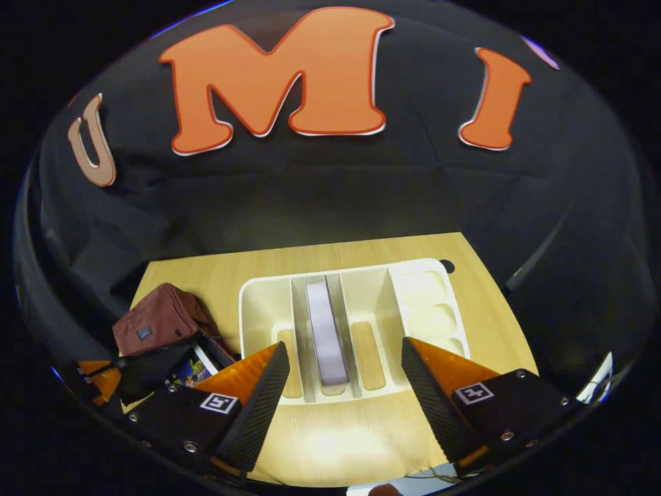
Relative to the camera, is the surface at (x=359, y=257) nearer than the surface at (x=310, y=130)? Yes or no?

no

Relative to the camera, is the surface at (x=298, y=410) nearer than the surface at (x=332, y=350)? Yes or no?

no

Relative to the camera, is the surface at (x=178, y=119) nearer than the surface at (x=203, y=151)? Yes or no?

yes

How far into the scene is the surface at (x=193, y=179), counting from the camera in mm?

358

Estimate the distance that separates the surface at (x=203, y=151) and the surface at (x=193, y=179). [mm]

82

I'd like to know the distance between the surface at (x=310, y=130) and the surface at (x=359, y=257). [mm]

412

I'd like to know the distance between the surface at (x=298, y=410) and the surface at (x=332, y=350). [mm]

271

